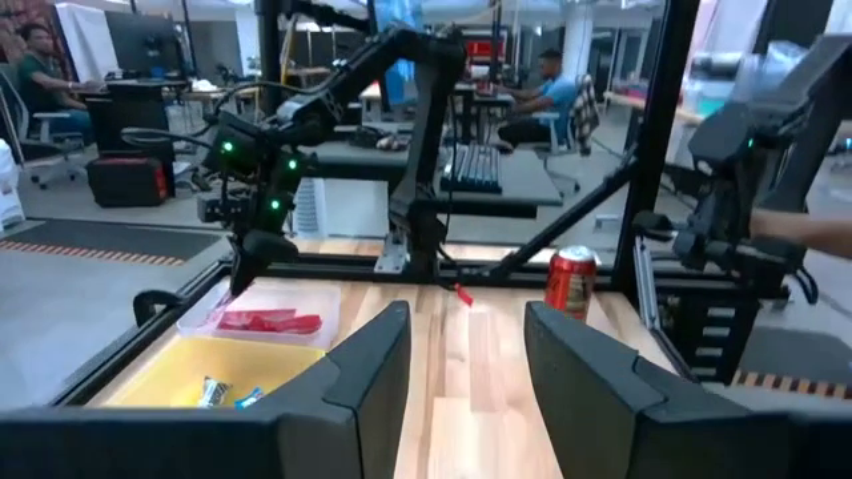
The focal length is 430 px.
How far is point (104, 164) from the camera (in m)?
3.510
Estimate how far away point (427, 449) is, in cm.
44.8
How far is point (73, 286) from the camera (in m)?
2.473
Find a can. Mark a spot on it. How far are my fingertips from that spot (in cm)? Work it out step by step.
Where the fingertips would meet: pixel (469, 319), depth ≈ 11.0 cm
Can: pixel (573, 273), depth ≈ 59.9 cm
Ahead = object depth - fingertip depth = 59.9 - 11.0 = 48.9 cm
Right of the fingertips ≈ 18.9 cm
Down from the fingertips ≈ 2.2 cm
Distance = √(ahead² + right² + down²) = √(48.9² + 18.9² + 2.2²) = 52.5 cm
